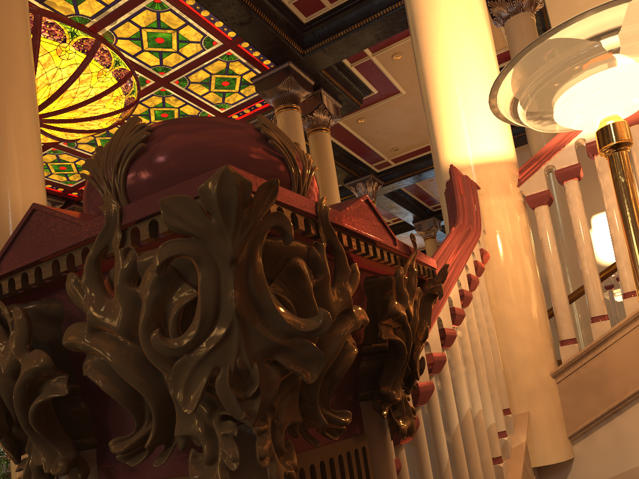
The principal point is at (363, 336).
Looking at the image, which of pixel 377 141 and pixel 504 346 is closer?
pixel 504 346

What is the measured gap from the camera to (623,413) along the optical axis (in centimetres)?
208

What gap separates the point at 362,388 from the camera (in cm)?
71

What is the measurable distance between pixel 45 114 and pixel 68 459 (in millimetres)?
8257

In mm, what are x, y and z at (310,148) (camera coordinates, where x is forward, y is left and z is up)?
(8292, 832, 2865)

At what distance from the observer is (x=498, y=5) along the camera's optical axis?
648 centimetres

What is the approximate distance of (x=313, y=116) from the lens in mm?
8186

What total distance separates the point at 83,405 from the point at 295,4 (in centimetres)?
749

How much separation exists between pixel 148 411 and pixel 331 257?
0.24 metres

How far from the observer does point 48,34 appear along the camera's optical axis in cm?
625

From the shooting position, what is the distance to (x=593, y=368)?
209 centimetres

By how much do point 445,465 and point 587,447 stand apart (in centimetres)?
107

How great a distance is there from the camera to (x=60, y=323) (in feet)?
1.80

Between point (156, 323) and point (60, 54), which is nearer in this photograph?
point (156, 323)

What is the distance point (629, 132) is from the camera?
1.39 m

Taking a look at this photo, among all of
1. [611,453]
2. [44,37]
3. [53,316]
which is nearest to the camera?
[53,316]

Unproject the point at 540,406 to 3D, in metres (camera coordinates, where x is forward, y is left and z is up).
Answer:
(2.09, -0.69, -0.27)

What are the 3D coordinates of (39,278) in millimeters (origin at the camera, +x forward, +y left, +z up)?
(507, 303, 54)

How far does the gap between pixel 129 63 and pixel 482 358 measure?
736 centimetres

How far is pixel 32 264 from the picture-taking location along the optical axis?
0.50 meters

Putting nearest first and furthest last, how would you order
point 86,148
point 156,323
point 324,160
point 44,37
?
1. point 156,323
2. point 44,37
3. point 324,160
4. point 86,148

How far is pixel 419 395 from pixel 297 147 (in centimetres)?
66

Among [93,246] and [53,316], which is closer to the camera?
[93,246]
